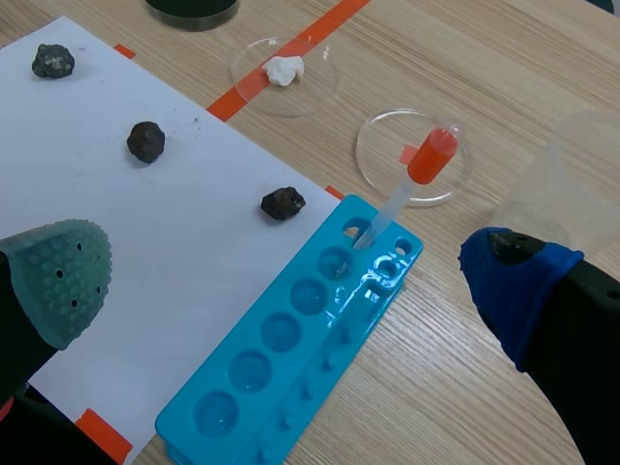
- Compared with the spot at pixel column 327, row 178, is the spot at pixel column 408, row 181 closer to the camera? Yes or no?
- yes
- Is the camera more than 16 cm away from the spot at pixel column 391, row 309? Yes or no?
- yes
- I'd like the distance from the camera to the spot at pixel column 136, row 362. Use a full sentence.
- Looking through the camera, the spot at pixel column 136, row 362 is about 26.8 cm away.
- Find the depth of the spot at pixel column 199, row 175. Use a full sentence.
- The spot at pixel column 199, row 175 is at a depth of 32.9 cm.
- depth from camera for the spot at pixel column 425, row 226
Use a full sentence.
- The camera sees the spot at pixel column 425, row 226 at a depth of 32.8 cm.
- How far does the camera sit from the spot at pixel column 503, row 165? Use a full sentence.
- The spot at pixel column 503, row 165 is at a depth of 36.0 cm.
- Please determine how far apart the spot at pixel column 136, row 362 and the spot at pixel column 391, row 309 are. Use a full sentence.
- The estimated distance from the spot at pixel column 391, row 309 to the spot at pixel column 136, row 362 is 16.1 cm.
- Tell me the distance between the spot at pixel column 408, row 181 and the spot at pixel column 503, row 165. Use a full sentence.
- The 3D distance between the spot at pixel column 408, row 181 and the spot at pixel column 503, row 165 comes to 21.4 cm.
